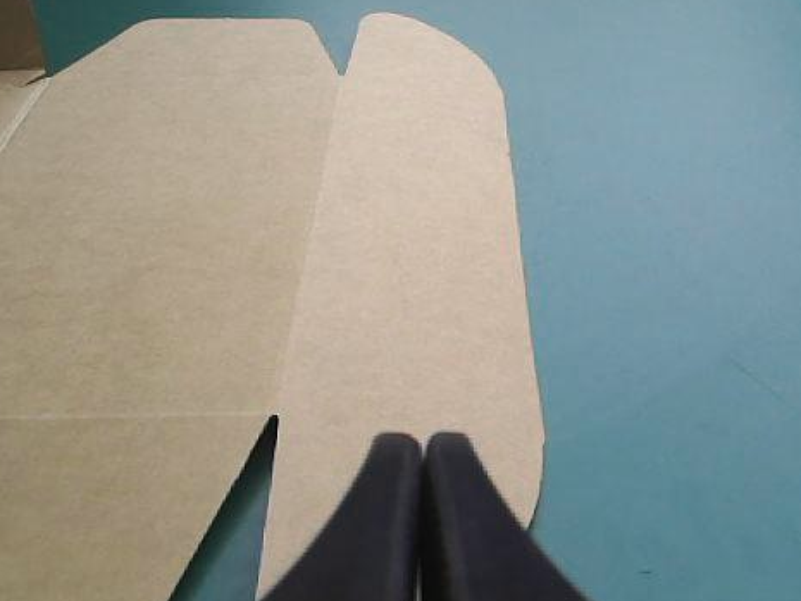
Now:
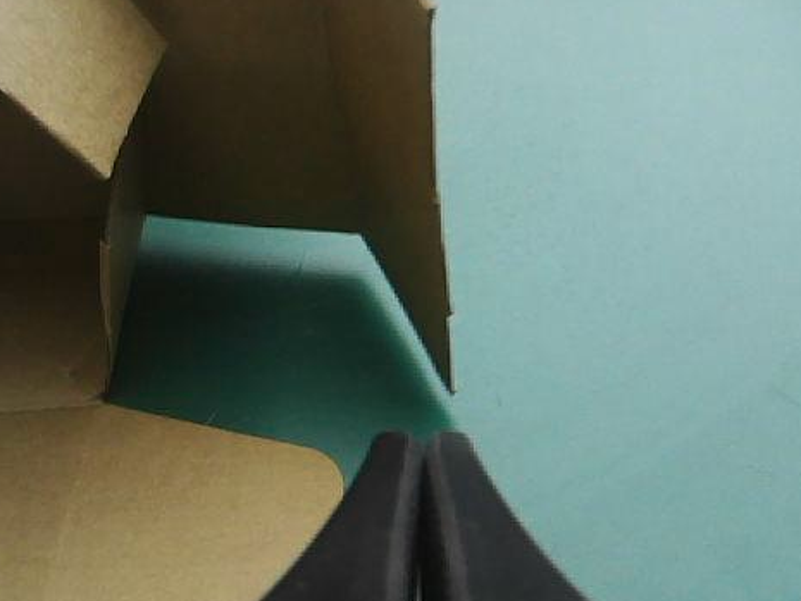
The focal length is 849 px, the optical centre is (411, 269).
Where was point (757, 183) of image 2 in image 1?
[714, 187]
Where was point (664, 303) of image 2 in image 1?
[626, 284]
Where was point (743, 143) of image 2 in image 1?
[702, 154]
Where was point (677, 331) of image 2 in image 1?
[638, 307]
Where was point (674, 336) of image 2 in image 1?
[635, 311]
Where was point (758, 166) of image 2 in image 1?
[716, 173]
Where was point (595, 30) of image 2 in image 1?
[566, 58]
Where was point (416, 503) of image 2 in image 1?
on the gripper
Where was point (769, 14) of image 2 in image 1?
[727, 51]
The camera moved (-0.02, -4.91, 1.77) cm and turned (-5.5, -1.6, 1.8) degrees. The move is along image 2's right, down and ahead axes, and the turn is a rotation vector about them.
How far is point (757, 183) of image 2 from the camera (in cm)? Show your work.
Same point in image 1: (714, 187)
Lens distortion: small
Corrected for the turn = (714, 187) rotated by (5.5, 1.6, -1.8) degrees = (742, 92)
Disparity in y = 92 − 183 = -91 px
Pixels from centre = 92 − 269 = -177 px
Depth = (focal length × move down − pixels from centre × move ahead) / disparity = (849 × (-4.91) − (-177) × 1.77) / (-91) = (-4168.59 − (-313.29)) / (-91) = -3855.3 / (-91) = 42.4 cm
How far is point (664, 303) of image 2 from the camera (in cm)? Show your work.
Same point in image 1: (626, 284)
Lens distortion: small
Corrected for the turn = (626, 284) rotated by (5.5, 1.6, -1.8) degrees = (651, 195)
Disparity in y = 195 − 303 = -108 px
Pixels from centre = 195 − 269 = -74 px
Depth = (focal length × move down − pixels from centre × move ahead) / disparity = (849 × (-4.91) − (-74) × 1.77) / (-108) = (-4168.59 − (-130.98)) / (-108) = -4037.61 / (-108) = 37.4 cm
